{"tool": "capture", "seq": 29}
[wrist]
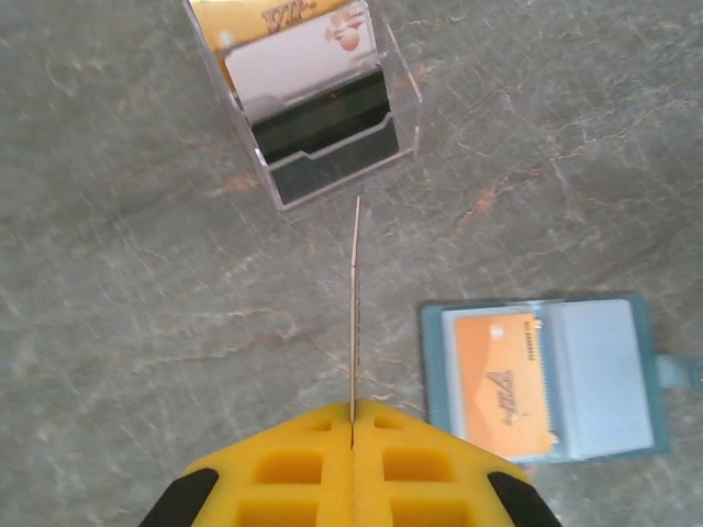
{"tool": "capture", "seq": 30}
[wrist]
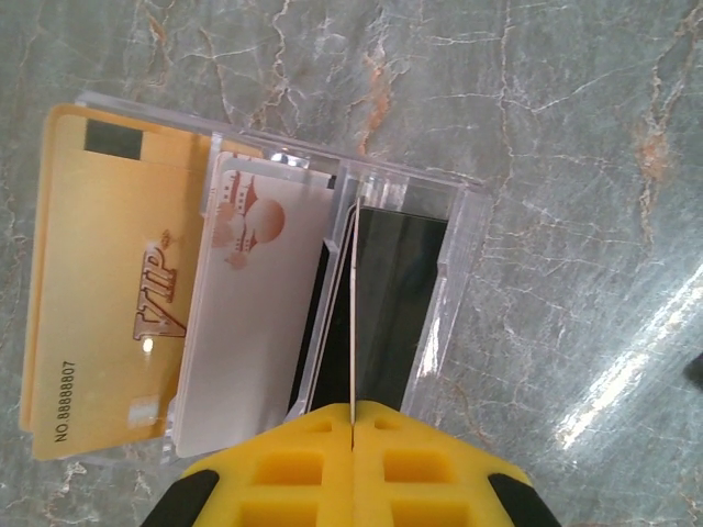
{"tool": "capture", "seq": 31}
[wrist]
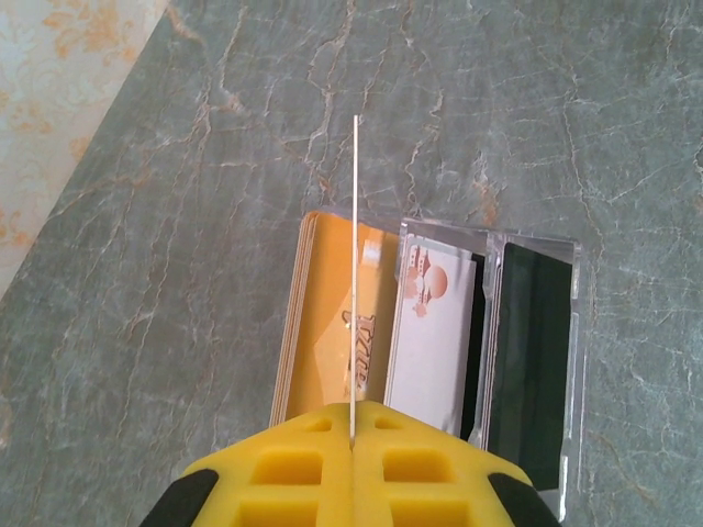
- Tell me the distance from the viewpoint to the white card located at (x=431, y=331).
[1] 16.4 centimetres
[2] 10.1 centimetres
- [1]
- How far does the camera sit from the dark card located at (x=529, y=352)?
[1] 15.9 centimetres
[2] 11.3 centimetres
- [1]
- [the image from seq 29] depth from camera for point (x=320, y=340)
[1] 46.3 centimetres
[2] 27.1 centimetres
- [2]
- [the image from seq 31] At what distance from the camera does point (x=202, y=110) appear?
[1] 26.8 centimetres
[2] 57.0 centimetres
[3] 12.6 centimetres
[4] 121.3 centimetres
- [1]
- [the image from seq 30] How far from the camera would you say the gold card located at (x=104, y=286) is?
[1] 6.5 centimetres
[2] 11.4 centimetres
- [2]
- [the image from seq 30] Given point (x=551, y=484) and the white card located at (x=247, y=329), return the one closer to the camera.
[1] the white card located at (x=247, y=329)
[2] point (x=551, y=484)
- [1]
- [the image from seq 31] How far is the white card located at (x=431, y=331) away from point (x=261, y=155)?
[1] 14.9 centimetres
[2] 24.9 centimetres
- [1]
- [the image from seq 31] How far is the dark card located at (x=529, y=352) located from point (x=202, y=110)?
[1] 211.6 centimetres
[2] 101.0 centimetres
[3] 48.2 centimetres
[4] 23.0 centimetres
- [4]
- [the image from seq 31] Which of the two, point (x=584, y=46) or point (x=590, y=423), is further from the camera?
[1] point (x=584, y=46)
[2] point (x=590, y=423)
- [1]
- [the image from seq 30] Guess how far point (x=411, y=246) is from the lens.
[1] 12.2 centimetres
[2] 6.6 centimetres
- [1]
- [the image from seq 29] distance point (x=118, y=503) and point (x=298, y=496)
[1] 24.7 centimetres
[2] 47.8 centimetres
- [1]
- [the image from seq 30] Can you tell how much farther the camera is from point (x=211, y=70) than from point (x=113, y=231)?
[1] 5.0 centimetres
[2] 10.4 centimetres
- [1]
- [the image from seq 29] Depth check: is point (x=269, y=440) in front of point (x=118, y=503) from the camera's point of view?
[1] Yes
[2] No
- [1]
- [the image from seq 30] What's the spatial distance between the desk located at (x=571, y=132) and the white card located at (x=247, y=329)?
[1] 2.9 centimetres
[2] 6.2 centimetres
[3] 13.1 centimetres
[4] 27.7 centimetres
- [3]
